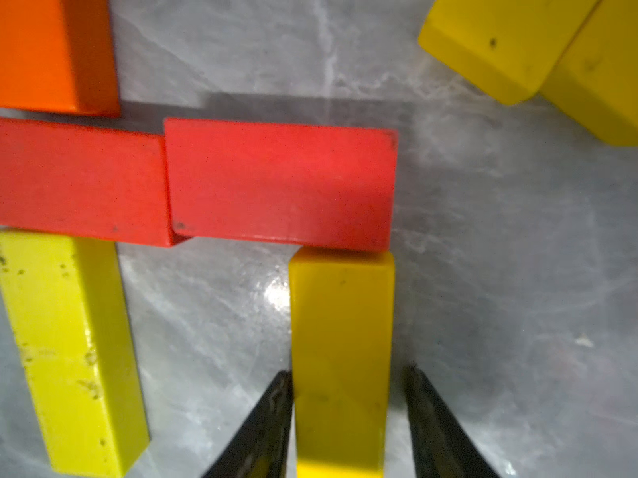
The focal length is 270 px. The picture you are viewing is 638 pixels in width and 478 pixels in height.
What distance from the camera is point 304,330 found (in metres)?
0.078

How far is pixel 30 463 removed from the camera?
5.39 inches

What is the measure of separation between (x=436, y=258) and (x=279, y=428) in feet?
0.231

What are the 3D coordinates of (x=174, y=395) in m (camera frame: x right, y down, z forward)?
(-0.057, 0.058, 0.113)

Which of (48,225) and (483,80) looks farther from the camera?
(48,225)

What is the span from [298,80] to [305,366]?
0.078 metres

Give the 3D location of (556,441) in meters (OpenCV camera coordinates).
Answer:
(0.085, 0.068, 0.091)

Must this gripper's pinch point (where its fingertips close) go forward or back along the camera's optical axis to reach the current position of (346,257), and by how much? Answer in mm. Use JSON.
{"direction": "back", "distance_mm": 22}

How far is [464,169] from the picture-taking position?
75mm

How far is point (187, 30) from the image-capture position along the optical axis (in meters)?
0.079

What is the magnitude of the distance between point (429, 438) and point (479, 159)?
0.234 ft

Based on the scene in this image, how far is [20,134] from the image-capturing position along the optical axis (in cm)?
7.9

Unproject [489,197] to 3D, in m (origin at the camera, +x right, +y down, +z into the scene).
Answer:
(0.051, -0.011, 0.076)

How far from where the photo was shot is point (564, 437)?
3.55 inches

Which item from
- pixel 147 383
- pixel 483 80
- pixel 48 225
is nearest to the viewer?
pixel 483 80

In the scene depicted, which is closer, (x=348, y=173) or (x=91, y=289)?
(x=348, y=173)

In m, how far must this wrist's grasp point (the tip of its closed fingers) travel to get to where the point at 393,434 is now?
0.029

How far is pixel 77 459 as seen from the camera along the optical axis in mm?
109

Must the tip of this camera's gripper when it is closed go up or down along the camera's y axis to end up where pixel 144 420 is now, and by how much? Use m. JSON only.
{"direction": "down", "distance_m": 0.020}

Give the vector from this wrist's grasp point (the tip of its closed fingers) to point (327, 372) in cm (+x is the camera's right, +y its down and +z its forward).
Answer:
(-0.6, -1.2, -1.6)

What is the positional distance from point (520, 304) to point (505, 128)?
5.1 cm

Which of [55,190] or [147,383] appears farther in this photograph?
[147,383]

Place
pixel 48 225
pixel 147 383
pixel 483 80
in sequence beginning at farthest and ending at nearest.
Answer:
1. pixel 147 383
2. pixel 48 225
3. pixel 483 80

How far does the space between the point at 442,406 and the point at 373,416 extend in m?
0.021

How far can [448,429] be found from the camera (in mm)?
65

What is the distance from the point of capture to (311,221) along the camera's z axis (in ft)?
0.234

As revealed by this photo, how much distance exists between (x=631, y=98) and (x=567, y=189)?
0.024 m
